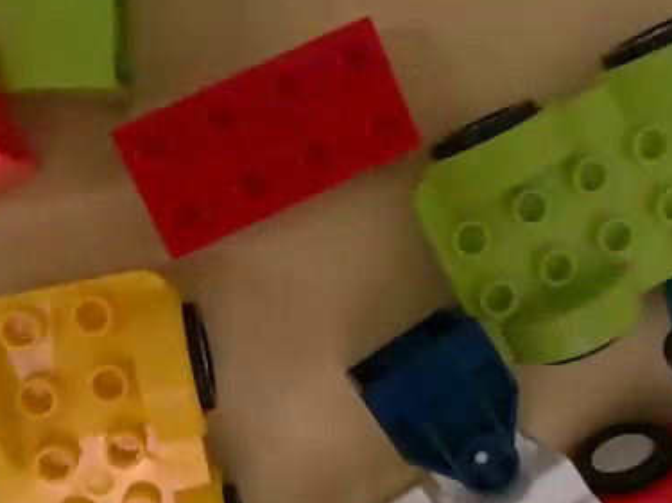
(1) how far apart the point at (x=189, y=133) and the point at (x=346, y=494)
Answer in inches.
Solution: 4.3 in.
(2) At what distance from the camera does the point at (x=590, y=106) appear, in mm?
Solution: 177 mm.
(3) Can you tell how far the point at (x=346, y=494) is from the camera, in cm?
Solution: 19.6 cm.
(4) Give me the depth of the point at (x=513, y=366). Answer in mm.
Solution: 202 mm.
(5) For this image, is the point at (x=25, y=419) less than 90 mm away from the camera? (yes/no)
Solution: No.
